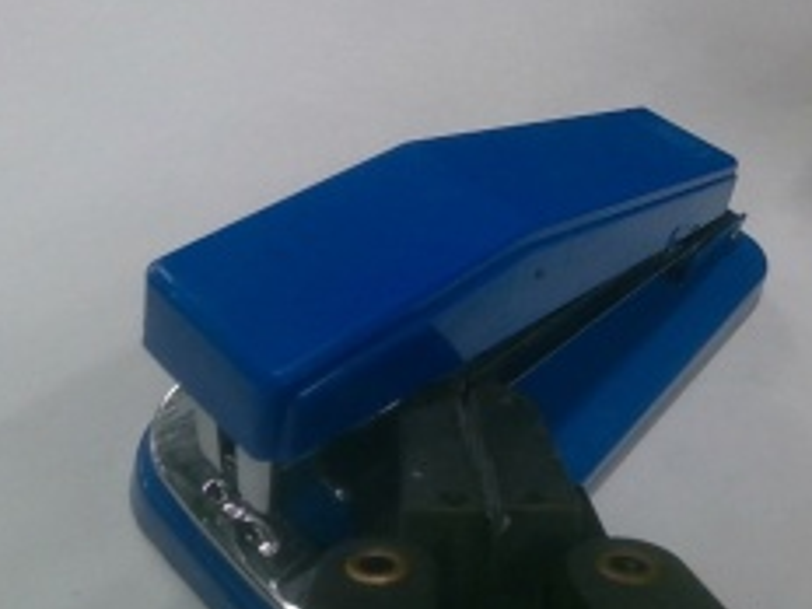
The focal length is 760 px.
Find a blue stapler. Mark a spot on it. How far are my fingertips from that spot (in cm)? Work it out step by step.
Where the fingertips would meet: at (450, 449), depth ≈ 11.4 cm
Blue stapler: at (526, 257), depth ≈ 8.5 cm
Forward = object depth - fingertip depth = 8.5 - 11.4 = -2.9 cm
Right of the fingertips ≈ 0.6 cm
Down from the fingertips ≈ -2.3 cm
Total distance = √(forward² + right² + down²) = √((-2.9)² + 0.6² + (-2.3)²) = 3.7 cm
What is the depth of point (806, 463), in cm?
14.3
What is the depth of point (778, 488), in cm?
14.0
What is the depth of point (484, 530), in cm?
7.3
